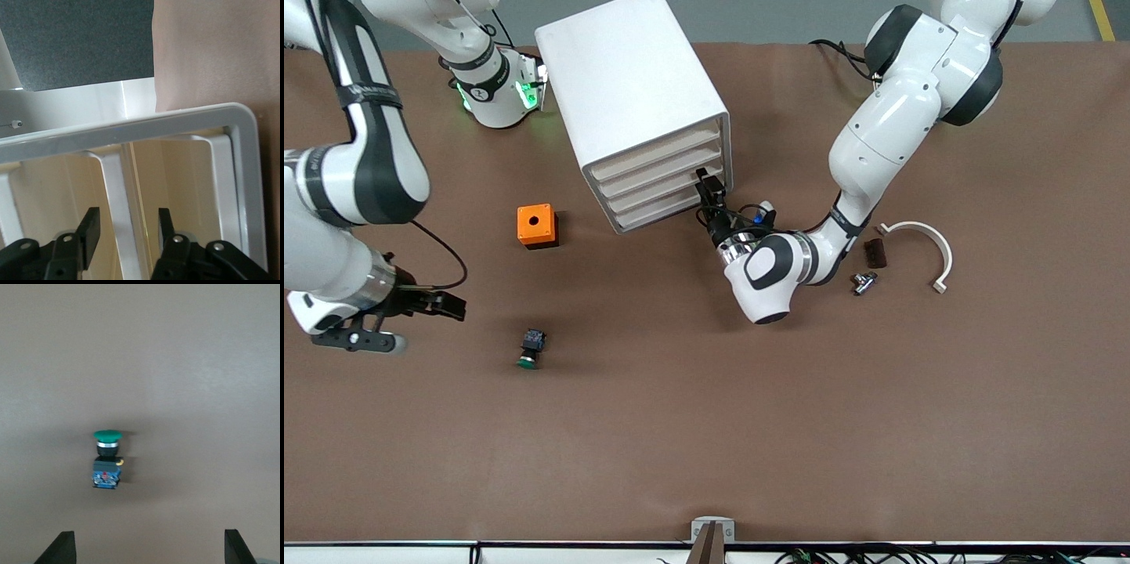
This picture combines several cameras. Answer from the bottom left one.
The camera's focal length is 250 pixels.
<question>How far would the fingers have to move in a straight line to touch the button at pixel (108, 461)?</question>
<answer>roughly 198 mm</answer>
